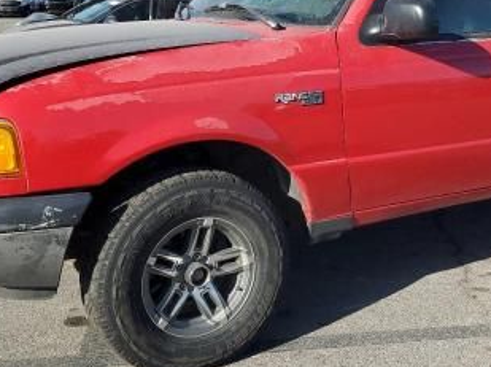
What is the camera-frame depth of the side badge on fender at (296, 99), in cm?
343.2
